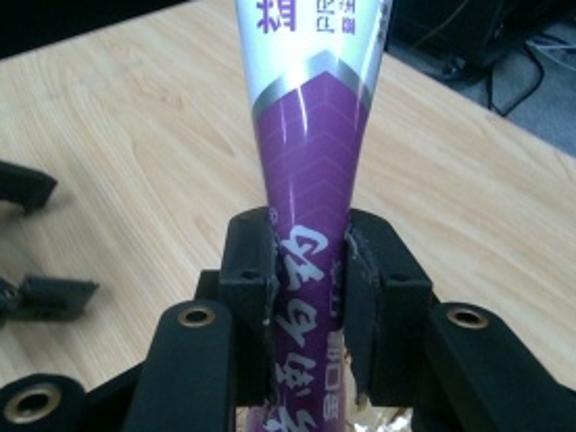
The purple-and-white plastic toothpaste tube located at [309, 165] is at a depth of 8.6 centimeters.
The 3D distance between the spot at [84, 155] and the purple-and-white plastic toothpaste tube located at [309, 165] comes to 28.2 centimeters.
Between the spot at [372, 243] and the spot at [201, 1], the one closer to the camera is the spot at [372, 243].
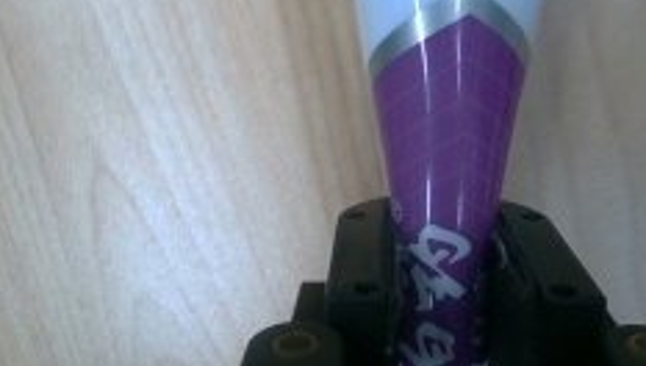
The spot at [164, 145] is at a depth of 13.6 centimeters.
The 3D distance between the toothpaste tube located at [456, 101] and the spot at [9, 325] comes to 11.6 centimeters.
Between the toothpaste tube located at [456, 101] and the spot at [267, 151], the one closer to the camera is the toothpaste tube located at [456, 101].
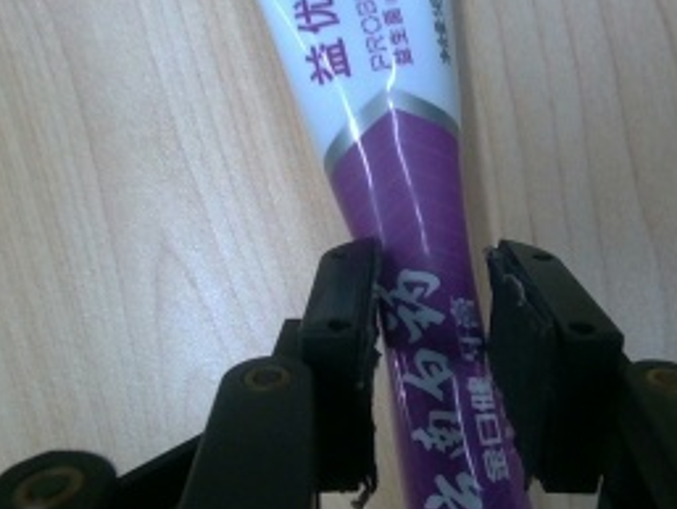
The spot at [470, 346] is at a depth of 8.9 centimeters.
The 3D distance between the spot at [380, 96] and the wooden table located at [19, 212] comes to 9.2 centimeters.
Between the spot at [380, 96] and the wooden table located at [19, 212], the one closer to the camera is the spot at [380, 96].
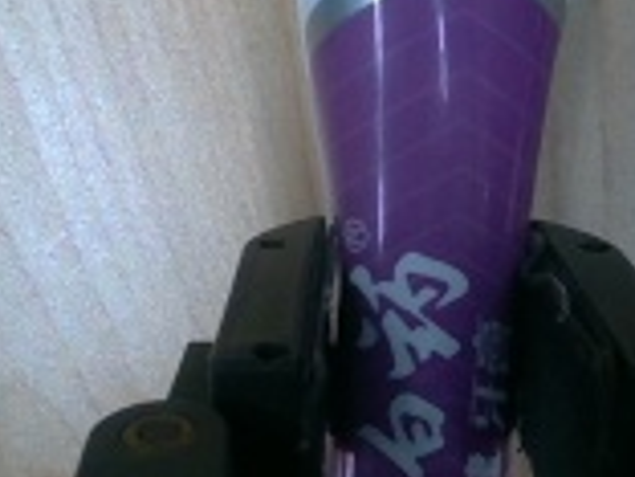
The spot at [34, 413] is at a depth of 12.7 centimeters.
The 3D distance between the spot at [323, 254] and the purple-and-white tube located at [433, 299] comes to 1.3 centimeters.
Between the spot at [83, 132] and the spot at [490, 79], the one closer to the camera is the spot at [490, 79].
